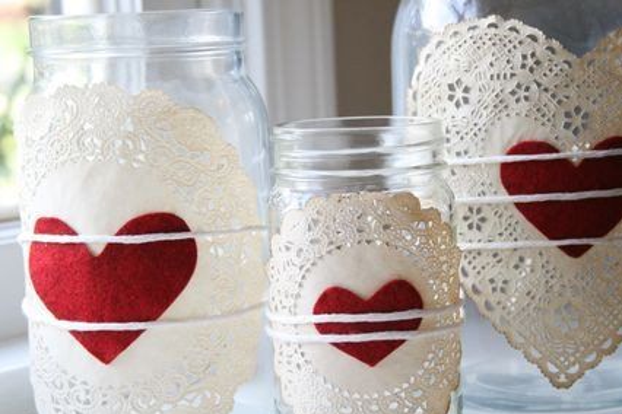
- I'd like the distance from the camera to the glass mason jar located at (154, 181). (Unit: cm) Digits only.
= 82.6
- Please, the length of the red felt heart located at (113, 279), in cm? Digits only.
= 6.2
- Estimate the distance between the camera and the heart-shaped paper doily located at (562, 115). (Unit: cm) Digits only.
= 85.7
